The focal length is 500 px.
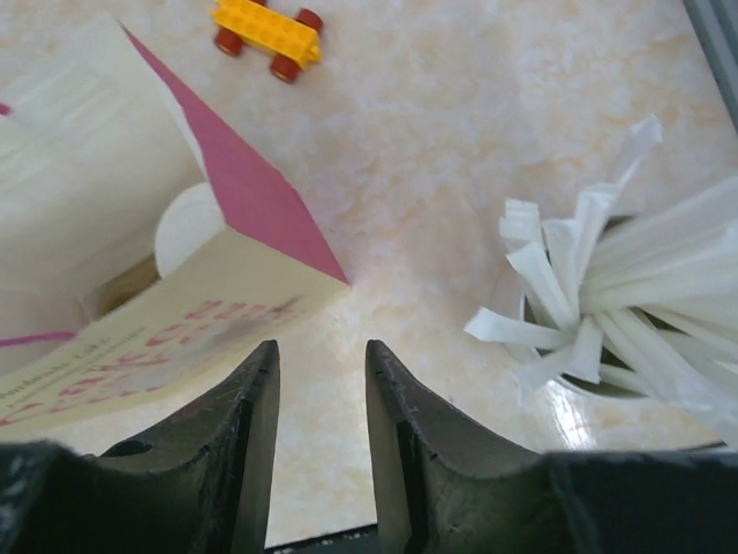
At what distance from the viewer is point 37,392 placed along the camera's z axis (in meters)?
0.219

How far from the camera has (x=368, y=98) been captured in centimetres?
46.1

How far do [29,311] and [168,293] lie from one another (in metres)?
0.221

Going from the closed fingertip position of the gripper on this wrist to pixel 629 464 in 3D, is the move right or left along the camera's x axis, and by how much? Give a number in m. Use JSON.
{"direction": "right", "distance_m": 0.032}

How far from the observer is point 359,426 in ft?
1.447

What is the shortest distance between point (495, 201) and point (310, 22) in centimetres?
23.1

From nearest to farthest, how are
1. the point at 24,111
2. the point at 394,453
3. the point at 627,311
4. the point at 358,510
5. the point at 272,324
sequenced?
the point at 394,453
the point at 24,111
the point at 627,311
the point at 272,324
the point at 358,510

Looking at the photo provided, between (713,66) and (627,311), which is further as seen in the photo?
(713,66)

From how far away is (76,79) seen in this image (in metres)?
0.217

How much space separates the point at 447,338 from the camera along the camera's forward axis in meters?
0.438

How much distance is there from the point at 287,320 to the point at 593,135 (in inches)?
11.92

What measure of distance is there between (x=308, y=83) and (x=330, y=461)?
0.348m

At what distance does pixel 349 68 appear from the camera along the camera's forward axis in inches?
18.30

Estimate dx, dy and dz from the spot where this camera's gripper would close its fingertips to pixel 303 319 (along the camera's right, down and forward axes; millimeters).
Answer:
(-45, 16, 297)

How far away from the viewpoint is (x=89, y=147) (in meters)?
0.259

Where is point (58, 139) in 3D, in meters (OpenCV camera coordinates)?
(-0.157, -0.070, 0.241)

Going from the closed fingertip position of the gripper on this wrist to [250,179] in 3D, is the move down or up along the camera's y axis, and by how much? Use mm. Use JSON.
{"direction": "up", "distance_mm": 75}

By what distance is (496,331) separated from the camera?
9.26 inches

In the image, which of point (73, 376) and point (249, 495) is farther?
point (73, 376)

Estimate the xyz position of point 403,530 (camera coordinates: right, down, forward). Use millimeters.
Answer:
(5, 40, 79)

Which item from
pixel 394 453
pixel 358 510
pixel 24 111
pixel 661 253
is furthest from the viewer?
pixel 358 510

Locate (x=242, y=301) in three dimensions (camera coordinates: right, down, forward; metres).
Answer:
(-0.073, 0.014, 0.285)

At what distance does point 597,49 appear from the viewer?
440 millimetres

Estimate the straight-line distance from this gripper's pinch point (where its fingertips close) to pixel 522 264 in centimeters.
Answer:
11.8

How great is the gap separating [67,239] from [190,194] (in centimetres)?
9.2

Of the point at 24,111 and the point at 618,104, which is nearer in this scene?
the point at 24,111

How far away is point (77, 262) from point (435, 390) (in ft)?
1.010
